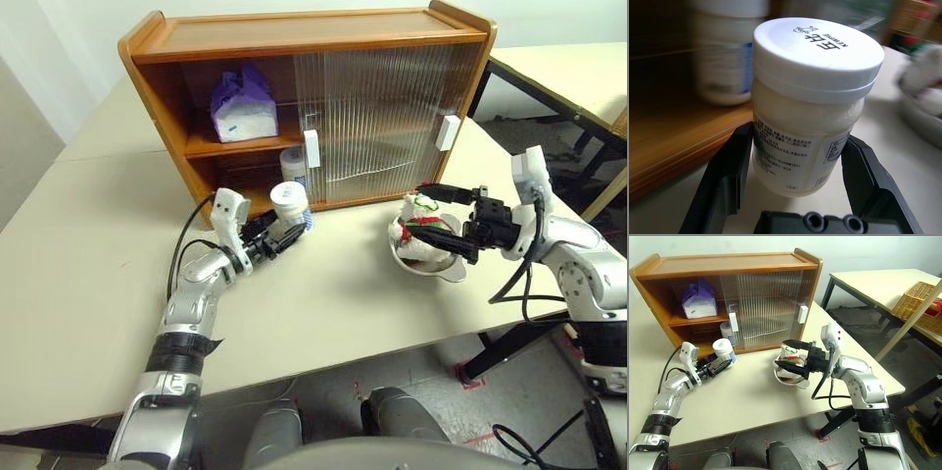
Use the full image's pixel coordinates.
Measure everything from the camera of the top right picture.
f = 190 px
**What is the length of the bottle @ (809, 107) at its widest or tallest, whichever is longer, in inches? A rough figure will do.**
4 inches

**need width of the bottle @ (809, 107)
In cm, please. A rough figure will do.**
5 centimetres

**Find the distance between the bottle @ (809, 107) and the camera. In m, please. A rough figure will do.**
0.07 metres

